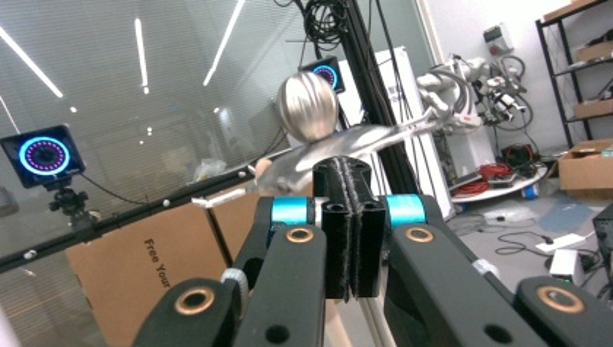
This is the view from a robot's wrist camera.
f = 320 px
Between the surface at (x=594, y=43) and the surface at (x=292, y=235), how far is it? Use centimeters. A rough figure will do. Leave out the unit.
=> 337
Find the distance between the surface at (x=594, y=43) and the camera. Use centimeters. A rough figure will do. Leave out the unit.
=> 241
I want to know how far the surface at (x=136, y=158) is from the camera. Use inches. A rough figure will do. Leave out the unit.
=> 92
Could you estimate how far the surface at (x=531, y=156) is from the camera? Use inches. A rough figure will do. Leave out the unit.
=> 107
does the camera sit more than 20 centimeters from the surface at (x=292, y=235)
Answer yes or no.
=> no
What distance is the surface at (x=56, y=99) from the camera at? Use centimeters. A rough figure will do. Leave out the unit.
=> 213
